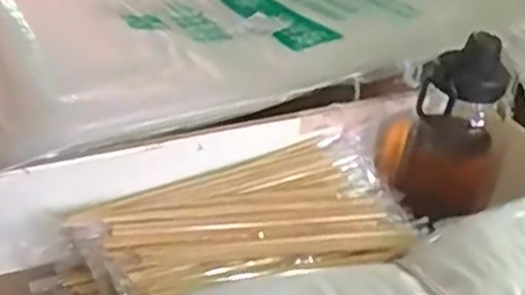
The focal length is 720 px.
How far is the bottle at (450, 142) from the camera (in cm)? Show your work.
Endpoints: (475, 32), (453, 216)
Actual size ≈ 17.2 cm
Size in the image = √((475 − 453)² + (216 − 32)²) = 185 px
Depth = focal length × actual size ÷ size in the image = 720 × 17.2 ÷ 185 = 66.9 cm
